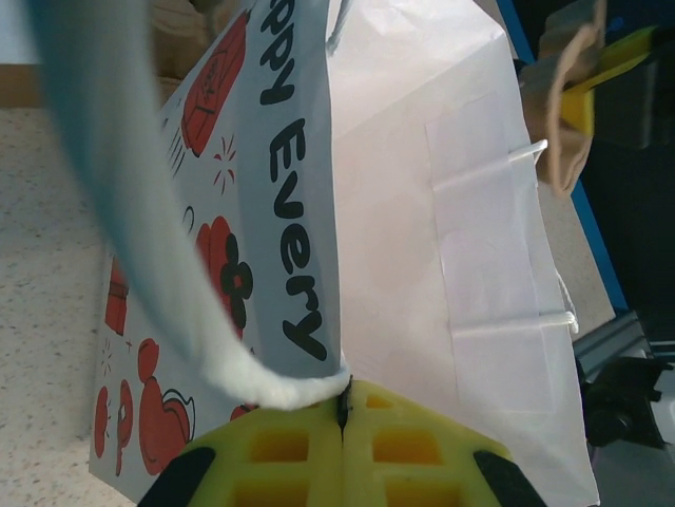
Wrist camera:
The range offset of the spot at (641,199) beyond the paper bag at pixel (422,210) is 43.5 cm.
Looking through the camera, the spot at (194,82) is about 17.7 cm away.
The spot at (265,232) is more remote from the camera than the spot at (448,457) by 5.5 cm.
